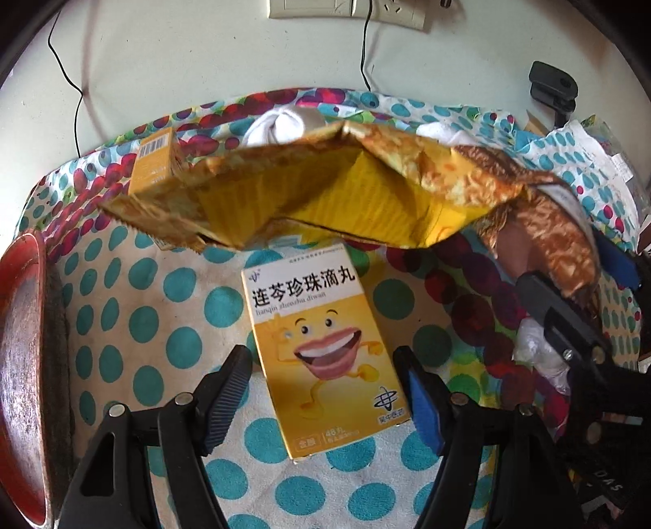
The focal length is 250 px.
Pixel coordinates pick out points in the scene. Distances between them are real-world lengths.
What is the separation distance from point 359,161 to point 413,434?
0.415ft

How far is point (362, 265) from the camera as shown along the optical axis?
0.15 meters

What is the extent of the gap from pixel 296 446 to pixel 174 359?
0.09 metres

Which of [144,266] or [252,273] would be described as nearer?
[252,273]

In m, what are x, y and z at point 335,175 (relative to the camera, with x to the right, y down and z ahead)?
(0.004, -0.034, 0.074)

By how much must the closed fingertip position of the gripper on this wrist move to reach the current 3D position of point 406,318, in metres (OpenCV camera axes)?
(0.048, -0.014, 0.003)

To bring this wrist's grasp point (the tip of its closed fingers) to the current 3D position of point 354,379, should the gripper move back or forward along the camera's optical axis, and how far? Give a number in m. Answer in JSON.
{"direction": "back", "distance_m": 0.039}

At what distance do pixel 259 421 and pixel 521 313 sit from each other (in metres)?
0.18

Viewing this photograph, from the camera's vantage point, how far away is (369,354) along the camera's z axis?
0.10 m

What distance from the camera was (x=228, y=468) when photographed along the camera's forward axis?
0.310 feet

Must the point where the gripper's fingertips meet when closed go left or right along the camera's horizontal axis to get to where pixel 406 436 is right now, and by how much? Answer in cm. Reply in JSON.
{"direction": "right", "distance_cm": 4.4}

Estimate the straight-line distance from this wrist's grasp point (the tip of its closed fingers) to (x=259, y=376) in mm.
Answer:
36

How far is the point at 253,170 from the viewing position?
6.6 cm

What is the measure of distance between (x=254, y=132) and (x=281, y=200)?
0.332 feet

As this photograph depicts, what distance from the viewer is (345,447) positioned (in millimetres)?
103

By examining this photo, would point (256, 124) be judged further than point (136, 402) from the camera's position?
Yes

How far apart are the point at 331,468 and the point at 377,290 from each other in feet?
0.33

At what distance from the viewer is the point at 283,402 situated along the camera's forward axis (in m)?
0.09

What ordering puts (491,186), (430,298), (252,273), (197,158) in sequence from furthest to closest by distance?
(197,158) > (430,298) > (252,273) > (491,186)

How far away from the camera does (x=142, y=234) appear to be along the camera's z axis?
15.6 cm

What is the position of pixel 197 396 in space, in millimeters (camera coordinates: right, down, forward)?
(-43, 40, 73)

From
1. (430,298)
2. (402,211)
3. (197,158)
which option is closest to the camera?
(402,211)

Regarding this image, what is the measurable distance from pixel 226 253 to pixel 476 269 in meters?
0.17

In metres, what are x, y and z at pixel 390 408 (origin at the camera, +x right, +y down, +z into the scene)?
(0.027, 0.050, 0.087)

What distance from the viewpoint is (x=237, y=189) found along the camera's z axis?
0.07 meters

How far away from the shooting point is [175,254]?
0.489ft

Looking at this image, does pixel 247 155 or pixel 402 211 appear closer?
pixel 247 155
